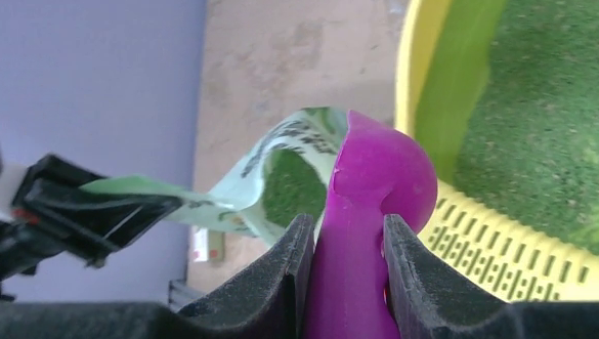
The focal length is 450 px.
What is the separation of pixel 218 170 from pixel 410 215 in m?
0.741

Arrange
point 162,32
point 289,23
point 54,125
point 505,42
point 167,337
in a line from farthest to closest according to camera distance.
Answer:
1. point 162,32
2. point 54,125
3. point 289,23
4. point 505,42
5. point 167,337

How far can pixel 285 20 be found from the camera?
752mm

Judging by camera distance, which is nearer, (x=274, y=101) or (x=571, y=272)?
(x=571, y=272)

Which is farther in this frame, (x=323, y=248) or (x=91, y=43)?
(x=91, y=43)

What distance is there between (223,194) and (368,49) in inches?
11.03

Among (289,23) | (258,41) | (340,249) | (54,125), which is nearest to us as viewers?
(340,249)

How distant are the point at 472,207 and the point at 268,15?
1.827ft

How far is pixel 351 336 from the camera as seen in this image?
97 mm

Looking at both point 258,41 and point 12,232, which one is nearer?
point 12,232

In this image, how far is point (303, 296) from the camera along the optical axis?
4.04 inches

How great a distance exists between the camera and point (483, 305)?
0.071m

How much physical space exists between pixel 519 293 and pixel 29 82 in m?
0.870

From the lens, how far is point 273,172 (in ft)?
1.314

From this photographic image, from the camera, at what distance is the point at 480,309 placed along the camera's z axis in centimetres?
6.8

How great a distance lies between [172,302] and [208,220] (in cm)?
59.3

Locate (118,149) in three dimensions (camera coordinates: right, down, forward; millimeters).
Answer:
(-360, -41, 941)

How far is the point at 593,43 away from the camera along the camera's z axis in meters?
0.363

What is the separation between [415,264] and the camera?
95mm

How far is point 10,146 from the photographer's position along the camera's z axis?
0.835 m

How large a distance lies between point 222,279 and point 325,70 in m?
0.438

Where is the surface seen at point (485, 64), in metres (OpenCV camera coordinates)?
(0.193, -0.110, 0.442)

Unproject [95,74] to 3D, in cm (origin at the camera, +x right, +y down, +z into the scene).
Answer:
(-39.1, -18.4, 91.3)
